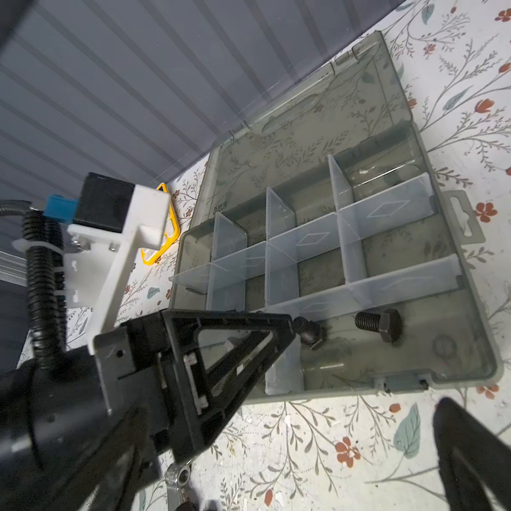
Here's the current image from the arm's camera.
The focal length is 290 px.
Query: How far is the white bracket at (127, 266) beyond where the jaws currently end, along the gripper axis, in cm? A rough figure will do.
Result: 7 centimeters
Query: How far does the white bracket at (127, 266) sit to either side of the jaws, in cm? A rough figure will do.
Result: left 9 centimeters
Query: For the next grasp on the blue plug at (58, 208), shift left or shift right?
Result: left
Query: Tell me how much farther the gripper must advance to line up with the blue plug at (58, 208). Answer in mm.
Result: 89 millimeters
